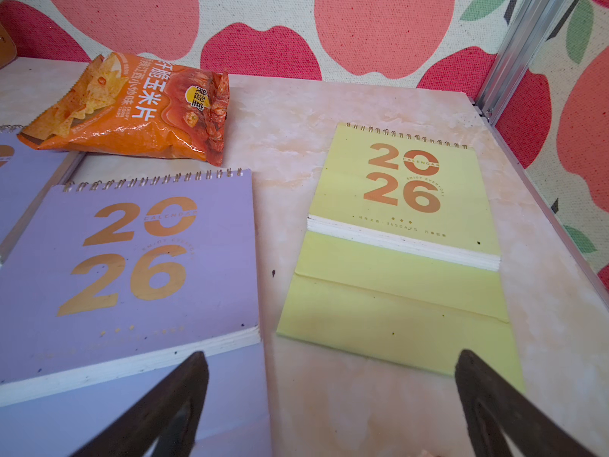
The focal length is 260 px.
[request] Along the viewing direction, how far away is the point at (x=527, y=47)? In cm, please.
[reply] I'd estimate 31.5cm.
[request] Along the viewing direction, how far away is the point at (x=218, y=294)? In cm, please.
[reply] I'd estimate 17.0cm.
[request] Along the viewing direction, how far away is the point at (x=482, y=27)? In cm, please.
[reply] I'd estimate 31.4cm.
[request] Along the viewing direction, how far away is the point at (x=456, y=224)? In cm, please.
[reply] I'd estimate 20.0cm.
[request] Along the viewing direction, how far away is the point at (x=595, y=24)? In cm, please.
[reply] I'd estimate 24.1cm.
